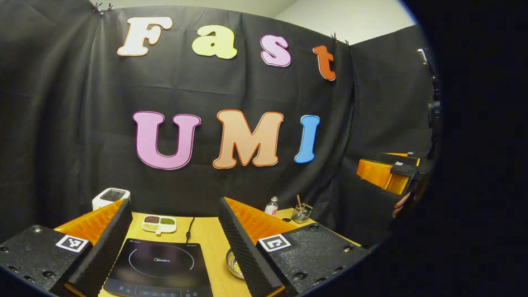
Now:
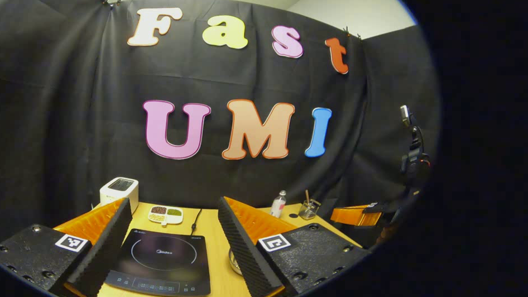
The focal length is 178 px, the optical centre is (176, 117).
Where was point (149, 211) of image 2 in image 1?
[143, 221]
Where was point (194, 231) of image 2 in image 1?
[189, 239]
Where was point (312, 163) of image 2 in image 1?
[302, 169]
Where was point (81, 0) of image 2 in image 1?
[72, 7]
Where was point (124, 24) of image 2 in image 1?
[114, 33]
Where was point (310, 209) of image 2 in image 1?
[302, 213]
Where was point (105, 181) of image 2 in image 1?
[97, 192]
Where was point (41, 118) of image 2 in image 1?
[31, 128]
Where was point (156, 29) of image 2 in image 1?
[146, 39]
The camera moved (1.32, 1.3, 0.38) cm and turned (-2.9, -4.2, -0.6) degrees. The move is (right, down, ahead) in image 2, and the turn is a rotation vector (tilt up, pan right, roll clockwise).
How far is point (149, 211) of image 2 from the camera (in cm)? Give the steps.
Same point in image 1: (143, 221)
Lens distortion: too large to triangulate
Depth ≈ 69.4 cm
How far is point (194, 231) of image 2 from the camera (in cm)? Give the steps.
Same point in image 1: (189, 239)
Lens distortion: too large to triangulate
Depth ≈ 57.6 cm
